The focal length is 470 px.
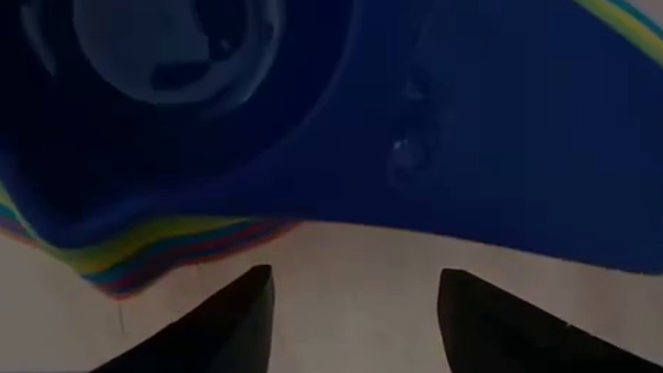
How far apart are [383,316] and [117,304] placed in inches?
2.90

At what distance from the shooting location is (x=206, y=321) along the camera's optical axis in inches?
2.84

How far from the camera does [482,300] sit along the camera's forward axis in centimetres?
8.5

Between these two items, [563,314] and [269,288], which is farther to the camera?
[563,314]

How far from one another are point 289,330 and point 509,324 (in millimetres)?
71

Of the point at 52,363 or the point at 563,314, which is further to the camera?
the point at 563,314

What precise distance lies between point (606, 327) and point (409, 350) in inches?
2.78

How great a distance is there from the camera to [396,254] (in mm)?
135

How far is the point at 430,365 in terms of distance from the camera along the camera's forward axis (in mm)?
141

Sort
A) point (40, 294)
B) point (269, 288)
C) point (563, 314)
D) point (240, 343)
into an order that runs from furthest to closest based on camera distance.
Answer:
point (563, 314) → point (40, 294) → point (269, 288) → point (240, 343)

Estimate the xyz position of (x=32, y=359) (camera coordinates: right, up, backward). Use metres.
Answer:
(-0.077, -0.044, -0.115)

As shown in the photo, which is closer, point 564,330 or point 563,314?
point 564,330

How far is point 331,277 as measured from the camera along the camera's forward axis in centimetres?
13.1

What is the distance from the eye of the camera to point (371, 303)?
0.135 m

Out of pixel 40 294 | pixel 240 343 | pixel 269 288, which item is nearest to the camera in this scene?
pixel 240 343

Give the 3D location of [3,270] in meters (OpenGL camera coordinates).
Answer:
(-0.081, -0.021, -0.111)

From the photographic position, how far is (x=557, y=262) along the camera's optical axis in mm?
148

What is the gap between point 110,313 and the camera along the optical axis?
118mm

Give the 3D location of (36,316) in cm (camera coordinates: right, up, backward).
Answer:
(-7.5, -3.3, -11.4)

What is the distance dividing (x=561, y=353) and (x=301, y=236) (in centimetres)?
7.6

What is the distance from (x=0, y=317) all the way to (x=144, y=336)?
35mm

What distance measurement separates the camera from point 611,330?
0.511 ft

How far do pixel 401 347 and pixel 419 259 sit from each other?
27 millimetres
